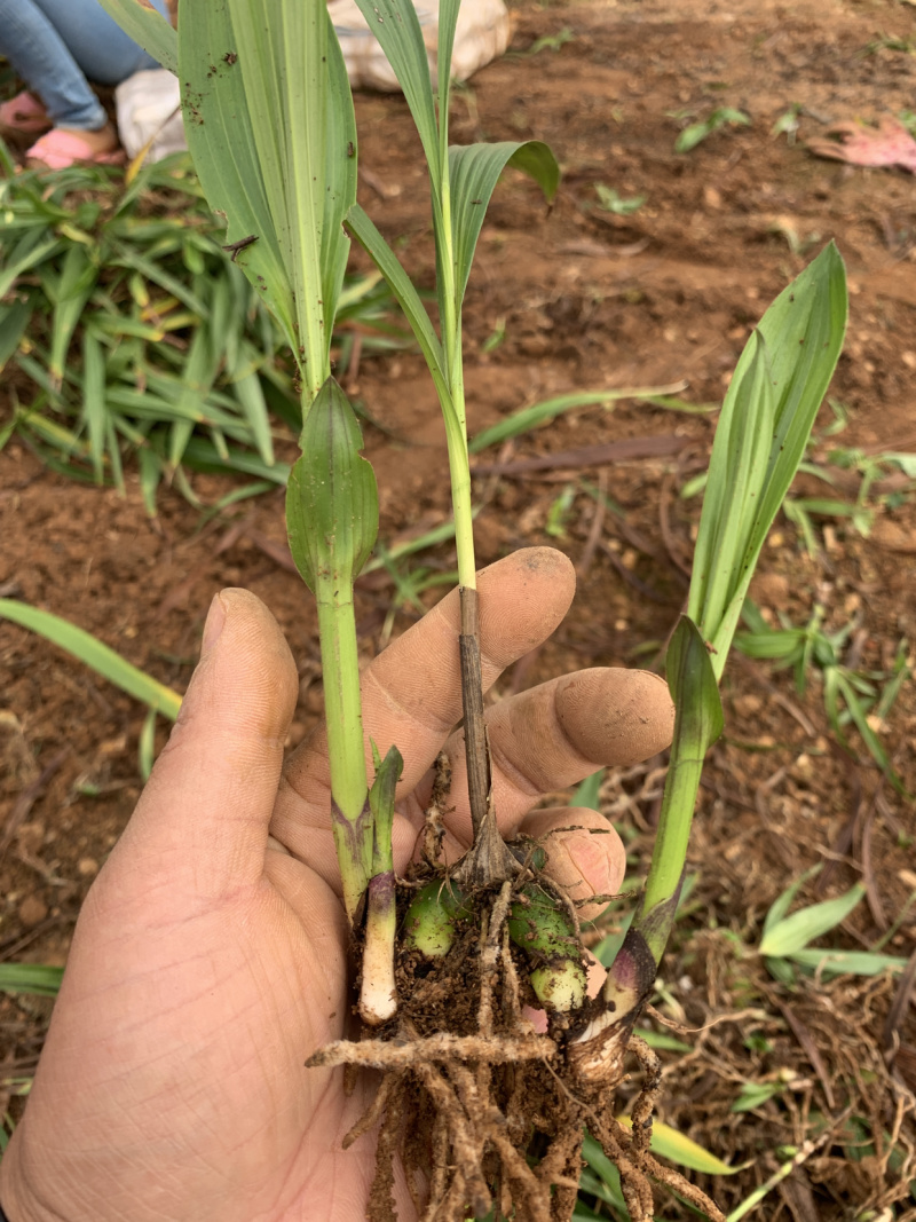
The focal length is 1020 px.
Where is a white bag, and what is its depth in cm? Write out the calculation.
Pixel: (150, 113)
Edges: (144, 69), (157, 160)
Size in pixels = √((157 − 144)² + (160 − 69)²) = 92 px
True size ≈ 21.3 cm
Depth = focal length × true size ÷ size in pixels = 1020 × 21.3 ÷ 92 = 236.2 cm
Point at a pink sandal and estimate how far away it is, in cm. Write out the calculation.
Pixel: (70, 151)
Edges: (31, 148), (125, 157)
Size in pixels = √((125 − 31)² + (157 − 148)²) = 94 px
True size ≈ 20.8 cm
Depth = focal length × true size ÷ size in pixels = 1020 × 20.8 ÷ 94 = 225.7 cm
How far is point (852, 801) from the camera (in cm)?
141.5
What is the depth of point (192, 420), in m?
1.698
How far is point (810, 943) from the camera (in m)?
1.313
